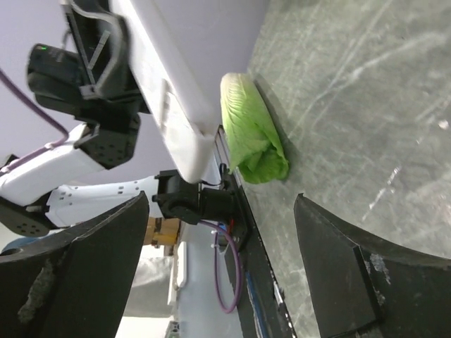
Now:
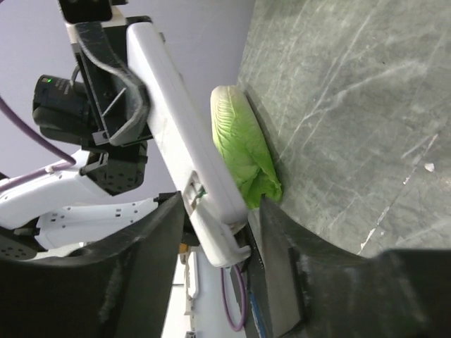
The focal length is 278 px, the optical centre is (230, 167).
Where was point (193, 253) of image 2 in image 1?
[183, 242]
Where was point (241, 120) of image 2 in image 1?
[252, 101]
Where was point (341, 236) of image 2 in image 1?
[349, 200]
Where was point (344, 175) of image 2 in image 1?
[356, 144]
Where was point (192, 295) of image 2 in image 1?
[179, 284]
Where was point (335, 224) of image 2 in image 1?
[343, 191]
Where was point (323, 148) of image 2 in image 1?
[335, 122]
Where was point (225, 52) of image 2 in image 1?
[236, 44]
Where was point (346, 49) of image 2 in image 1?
[365, 30]
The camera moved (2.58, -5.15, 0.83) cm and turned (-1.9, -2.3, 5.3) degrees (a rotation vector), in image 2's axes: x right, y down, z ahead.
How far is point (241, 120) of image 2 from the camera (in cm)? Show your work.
Same point in image 1: (252, 101)
Lens distortion: small
Corrected for the turn = (252, 101) rotated by (1.9, 2.3, -5.3) degrees = (257, 89)
Disparity in y = 89 - 120 = -31 px
Pixels from centre = 89 - 167 = -78 px
Depth = (focal length * move down - pixels from centre * move ahead) / disparity = (278 * (-5.15) - (-78) * 0.83) / (-31) = (-1431.7 - (-64.74)) / (-31) = -1366.96 / (-31) = 44.1 cm
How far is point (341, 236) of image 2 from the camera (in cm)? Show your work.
Same point in image 1: (349, 200)
Lens distortion: small
Corrected for the turn = (349, 200) rotated by (1.9, 2.3, -5.3) degrees = (364, 179)
Disparity in y = 179 - 236 = -57 px
Pixels from centre = 179 - 167 = 12 px
Depth = (focal length * move down - pixels from centre * move ahead) / disparity = (278 * (-5.15) - 12 * 0.83) / (-57) = (-1431.7 - 9.96) / (-57) = -1441.66 / (-57) = 25.3 cm
